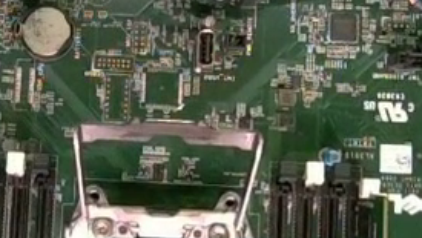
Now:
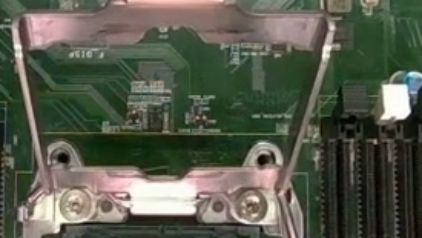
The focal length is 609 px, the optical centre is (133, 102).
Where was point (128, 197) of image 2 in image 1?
[137, 225]
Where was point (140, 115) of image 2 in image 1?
[148, 169]
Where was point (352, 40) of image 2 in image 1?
[294, 125]
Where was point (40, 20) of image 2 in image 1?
[89, 128]
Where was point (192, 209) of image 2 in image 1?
[180, 235]
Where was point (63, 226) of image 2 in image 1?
out of view
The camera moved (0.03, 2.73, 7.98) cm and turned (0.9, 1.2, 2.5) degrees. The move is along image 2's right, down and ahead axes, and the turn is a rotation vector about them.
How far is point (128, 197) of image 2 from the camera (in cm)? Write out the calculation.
In image 1: (137, 225)
Lens distortion: small
Without the rotation = (137, 225) rotated by (-0.9, -1.2, -2.5) degrees = (130, 235)
Parallax in y = 235 - 197 = 38 px
Pixels from centre = 235 - 102 = 133 px
Depth = (focal length * move down - pixels from centre * move ahead) / parallax = (609 * 2.73 - 133 * 7.98) / 38 = (1662.57 - 1061.34) / 38 = 601.23 / 38 = 15.8 cm
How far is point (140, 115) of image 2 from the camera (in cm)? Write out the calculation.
In image 1: (148, 169)
Lens distortion: small
Without the rotation = (148, 169) rotated by (-0.9, -1.2, -2.5) degrees = (138, 178)
Parallax in y = 178 - 115 = 63 px
Pixels from centre = 178 - 102 = 76 px
Depth = (focal length * move down - pixels from centre * move ahead) / parallax = (609 * 2.73 - 76 * 7.98) / 63 = (1662.57 - 606.48) / 63 = 1056.09 / 63 = 16.8 cm
